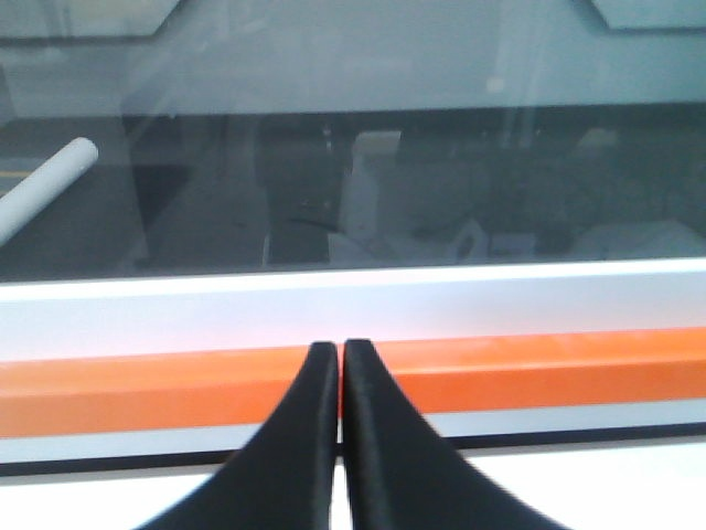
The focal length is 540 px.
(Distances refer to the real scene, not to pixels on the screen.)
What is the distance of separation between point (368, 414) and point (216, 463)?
0.752ft

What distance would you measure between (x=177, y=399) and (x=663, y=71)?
97.2 cm

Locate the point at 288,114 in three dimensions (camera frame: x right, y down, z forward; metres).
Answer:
(-0.092, -0.214, 0.926)

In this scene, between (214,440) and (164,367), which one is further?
(214,440)

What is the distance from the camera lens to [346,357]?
0.106 m

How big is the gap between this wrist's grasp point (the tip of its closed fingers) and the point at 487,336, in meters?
0.152

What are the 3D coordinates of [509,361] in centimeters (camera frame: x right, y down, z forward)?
(7.5, 5.5, 24.4)

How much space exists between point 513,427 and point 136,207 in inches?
18.15

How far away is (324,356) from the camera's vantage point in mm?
106

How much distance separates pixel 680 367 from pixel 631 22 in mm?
813

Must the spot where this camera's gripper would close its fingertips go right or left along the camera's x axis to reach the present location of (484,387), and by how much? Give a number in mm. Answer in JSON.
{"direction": "right", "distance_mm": 63}

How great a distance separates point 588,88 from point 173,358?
90.0 centimetres

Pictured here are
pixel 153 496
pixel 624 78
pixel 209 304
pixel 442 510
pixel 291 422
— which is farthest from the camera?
pixel 624 78

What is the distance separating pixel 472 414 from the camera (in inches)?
10.66

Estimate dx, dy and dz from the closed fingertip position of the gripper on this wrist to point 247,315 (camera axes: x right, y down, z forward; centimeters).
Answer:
(-4.2, 0.3, 12.0)

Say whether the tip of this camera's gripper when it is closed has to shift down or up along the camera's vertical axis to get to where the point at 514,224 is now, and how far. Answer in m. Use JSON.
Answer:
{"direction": "up", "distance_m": 0.045}

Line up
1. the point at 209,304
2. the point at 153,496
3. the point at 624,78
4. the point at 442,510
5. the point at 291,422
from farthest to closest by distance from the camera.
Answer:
the point at 624,78 → the point at 153,496 → the point at 209,304 → the point at 291,422 → the point at 442,510

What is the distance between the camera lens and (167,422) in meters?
0.236

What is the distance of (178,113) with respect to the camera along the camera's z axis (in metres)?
0.932

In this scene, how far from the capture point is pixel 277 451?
0.075 m

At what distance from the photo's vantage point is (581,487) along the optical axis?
26.8 cm

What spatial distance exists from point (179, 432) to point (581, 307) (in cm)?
20.1

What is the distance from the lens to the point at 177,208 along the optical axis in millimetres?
515

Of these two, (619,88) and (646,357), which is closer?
(646,357)

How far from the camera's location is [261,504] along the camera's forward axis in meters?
0.062

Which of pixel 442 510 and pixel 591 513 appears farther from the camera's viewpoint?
pixel 591 513

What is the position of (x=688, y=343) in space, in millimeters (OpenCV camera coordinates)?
(161, 49, 255)
